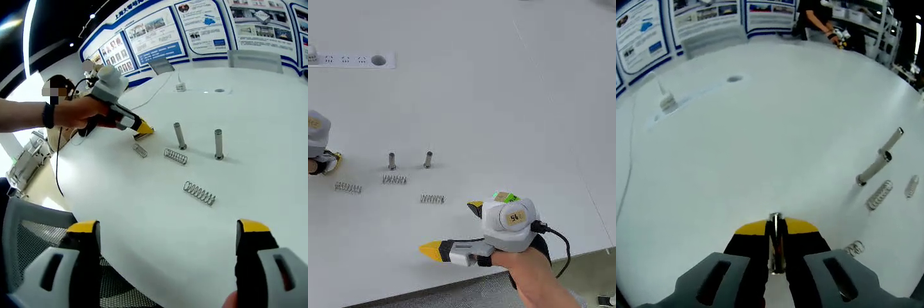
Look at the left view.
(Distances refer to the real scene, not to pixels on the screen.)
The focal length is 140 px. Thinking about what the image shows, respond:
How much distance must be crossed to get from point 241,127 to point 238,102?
138 millimetres

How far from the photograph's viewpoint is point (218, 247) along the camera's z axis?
0.396 feet

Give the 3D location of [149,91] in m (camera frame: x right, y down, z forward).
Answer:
(-0.034, -0.357, 0.714)

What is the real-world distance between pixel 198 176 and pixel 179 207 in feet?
0.203

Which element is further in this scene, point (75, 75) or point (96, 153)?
point (75, 75)

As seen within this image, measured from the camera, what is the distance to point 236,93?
0.385m

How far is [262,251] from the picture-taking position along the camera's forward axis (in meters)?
0.036

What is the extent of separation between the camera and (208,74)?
67.6cm

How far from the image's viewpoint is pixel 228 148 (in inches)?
8.93

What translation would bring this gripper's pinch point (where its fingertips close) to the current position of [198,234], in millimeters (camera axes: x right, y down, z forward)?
(37, 37, 21)

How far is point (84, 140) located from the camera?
1.784 ft

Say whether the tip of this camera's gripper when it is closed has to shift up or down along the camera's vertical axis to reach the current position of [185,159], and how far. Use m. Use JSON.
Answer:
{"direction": "up", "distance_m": 0.057}

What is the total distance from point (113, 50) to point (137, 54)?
2.610 feet

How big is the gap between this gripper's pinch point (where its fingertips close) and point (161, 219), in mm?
65

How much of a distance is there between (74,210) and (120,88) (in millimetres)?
288

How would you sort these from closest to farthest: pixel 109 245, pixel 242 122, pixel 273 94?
1. pixel 109 245
2. pixel 242 122
3. pixel 273 94

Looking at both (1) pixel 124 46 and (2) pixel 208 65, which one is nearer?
(2) pixel 208 65

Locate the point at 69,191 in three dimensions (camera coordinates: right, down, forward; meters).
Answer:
(-0.243, 0.101, 0.317)

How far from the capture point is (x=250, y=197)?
0.482ft

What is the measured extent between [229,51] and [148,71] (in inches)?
87.37

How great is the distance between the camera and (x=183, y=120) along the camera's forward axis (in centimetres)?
35.3

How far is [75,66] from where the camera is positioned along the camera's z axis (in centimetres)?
325.3

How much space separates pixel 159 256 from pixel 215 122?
303mm

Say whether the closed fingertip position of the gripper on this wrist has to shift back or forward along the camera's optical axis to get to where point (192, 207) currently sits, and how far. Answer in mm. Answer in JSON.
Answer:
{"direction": "forward", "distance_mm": 54}

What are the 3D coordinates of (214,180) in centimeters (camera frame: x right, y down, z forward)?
(9.3, 4.1, 19.3)

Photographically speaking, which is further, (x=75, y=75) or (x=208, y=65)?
(x=75, y=75)

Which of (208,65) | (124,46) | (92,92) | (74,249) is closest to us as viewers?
(74,249)
